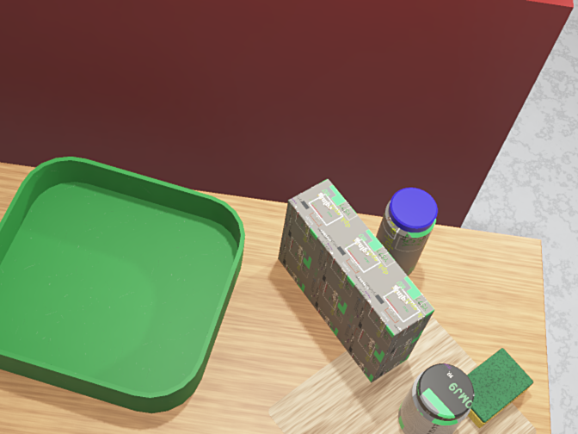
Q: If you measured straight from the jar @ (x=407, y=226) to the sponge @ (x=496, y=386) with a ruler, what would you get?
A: 22.5cm.
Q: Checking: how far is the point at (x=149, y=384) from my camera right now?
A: 106.4cm.
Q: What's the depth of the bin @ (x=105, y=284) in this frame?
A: 112.7cm.
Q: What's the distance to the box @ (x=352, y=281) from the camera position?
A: 100.1cm.
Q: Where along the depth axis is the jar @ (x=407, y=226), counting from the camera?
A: 106.1cm.
